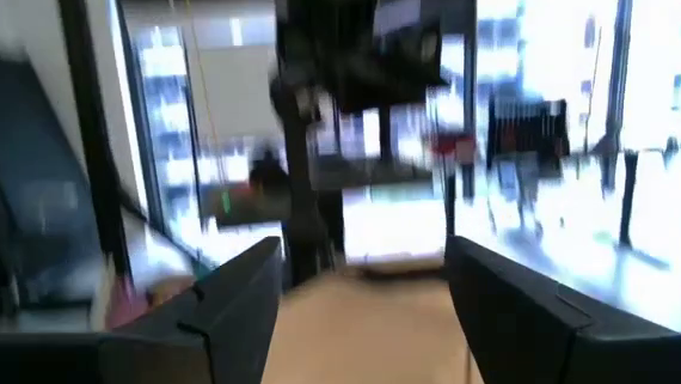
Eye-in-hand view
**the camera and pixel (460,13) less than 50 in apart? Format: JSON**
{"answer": false}

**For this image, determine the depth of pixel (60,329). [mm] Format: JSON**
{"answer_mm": 697}

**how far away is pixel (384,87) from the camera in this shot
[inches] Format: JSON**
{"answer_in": 12.6}

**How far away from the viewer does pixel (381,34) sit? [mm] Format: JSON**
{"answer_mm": 356}

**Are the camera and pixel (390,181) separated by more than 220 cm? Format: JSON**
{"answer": false}

